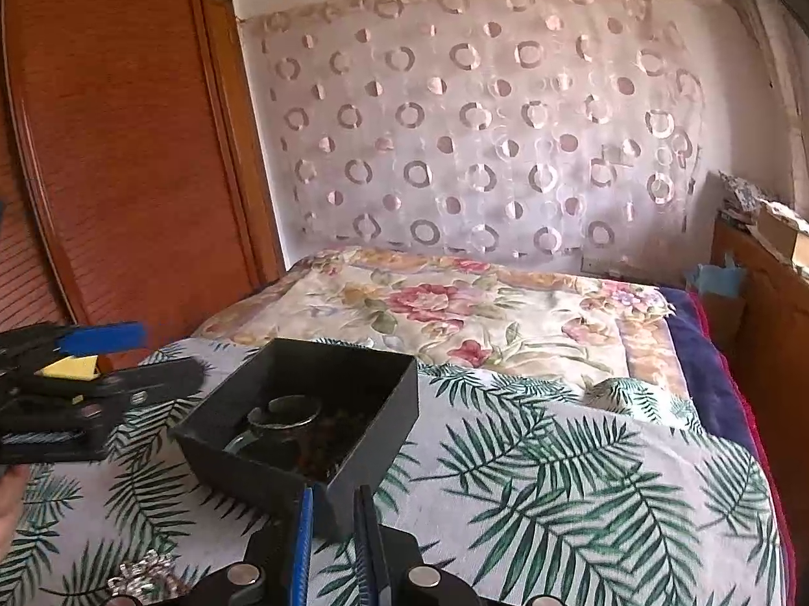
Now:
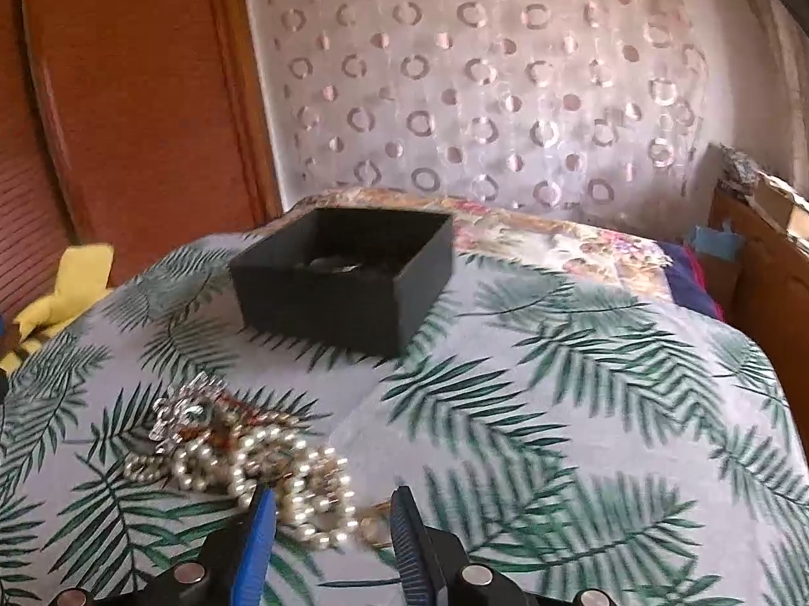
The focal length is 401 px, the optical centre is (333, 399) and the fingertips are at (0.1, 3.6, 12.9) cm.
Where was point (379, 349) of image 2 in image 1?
[322, 534]
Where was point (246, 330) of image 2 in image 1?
[201, 488]
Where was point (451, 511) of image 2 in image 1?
out of view
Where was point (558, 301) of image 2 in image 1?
[532, 447]
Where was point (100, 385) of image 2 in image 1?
[70, 531]
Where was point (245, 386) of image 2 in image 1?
[193, 564]
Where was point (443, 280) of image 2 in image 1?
[406, 428]
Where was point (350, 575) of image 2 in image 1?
out of view
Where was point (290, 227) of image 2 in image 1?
[247, 366]
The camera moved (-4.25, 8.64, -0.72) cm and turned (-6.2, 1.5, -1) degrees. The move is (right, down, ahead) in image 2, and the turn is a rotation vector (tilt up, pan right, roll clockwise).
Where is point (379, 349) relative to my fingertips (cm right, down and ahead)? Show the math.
Same point in image 1: (322, 534)
Lens distortion: small
With the camera's turn undone = (322, 534) rotated by (6.2, -1.5, 1) degrees = (310, 487)
Disparity in y = 487 - 349 = 138 px
Pixels from centre = 487 - 399 = 88 px
Depth = (focal length * move down - pixels from centre * move ahead) / disparity = (401 * 8.64 - 88 * (-0.72)) / 138 = (3464.64 - (-63.36)) / 138 = 3528 / 138 = 25.6 cm
Right of the camera = (x - centre x) * depth / focal length = (379 - 333) * 25.6 / 401 = 2.9 cm
Down from the camera = (y - centre y) * depth / focal length = (349 - 399) * 25.6 / 401 = -3.2 cm
Offset = (right, down, depth) - fingertips = (2.9, -3.2, 25.6) - (0.1, 3.6, 12.9) = (2.8, -6.8, 12.7) cm
Between the fingers? no
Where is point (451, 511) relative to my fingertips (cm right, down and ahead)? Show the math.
Same point in image 1: out of view, so can't triangulate
Estimated depth ≈ 16.6 cm
Right of the camera ≈ 5.2 cm
Down from the camera ≈ 4.9 cm
Offset = (right, down, depth) - fingertips = (5.2, 4.9, 16.6) - (0.1, 3.6, 12.9) = (5.1, 1.3, 3.7) cm
Between the fingers? no
